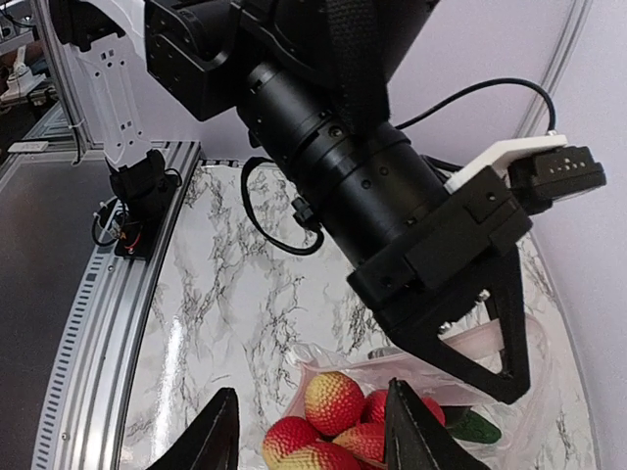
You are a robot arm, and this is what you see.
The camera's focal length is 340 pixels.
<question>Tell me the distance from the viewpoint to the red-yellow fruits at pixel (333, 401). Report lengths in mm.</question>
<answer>Approx. 177 millimeters.</answer>
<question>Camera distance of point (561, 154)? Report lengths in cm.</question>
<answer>Approx. 12.7 centimeters.</answer>
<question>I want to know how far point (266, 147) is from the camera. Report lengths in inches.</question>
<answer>Approx. 6.3 inches.</answer>
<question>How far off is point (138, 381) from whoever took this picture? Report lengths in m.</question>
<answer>Approx. 0.381 meters.</answer>
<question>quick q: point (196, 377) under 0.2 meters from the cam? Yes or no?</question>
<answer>No.</answer>
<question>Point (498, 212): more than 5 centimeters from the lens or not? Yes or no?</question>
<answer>Yes.</answer>
